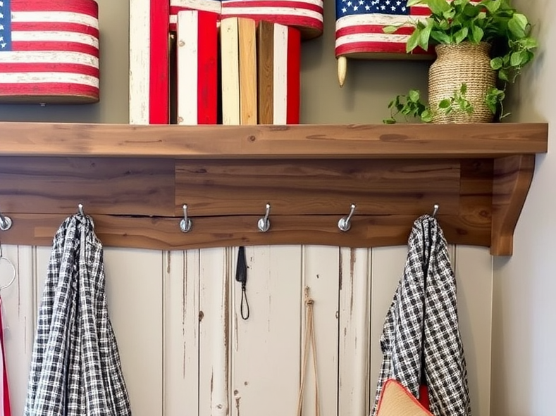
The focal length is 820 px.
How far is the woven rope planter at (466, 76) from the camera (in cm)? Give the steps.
Opposite edges: (462, 43), (461, 124)
Real span ~ 19.5 cm
Apparent span = sqrt((462 - 461)**2 + (124 - 43)**2) = 81 px
Depth = focal length * real span / apparent span = 820 * 19.5 / 81 = 197.4 cm
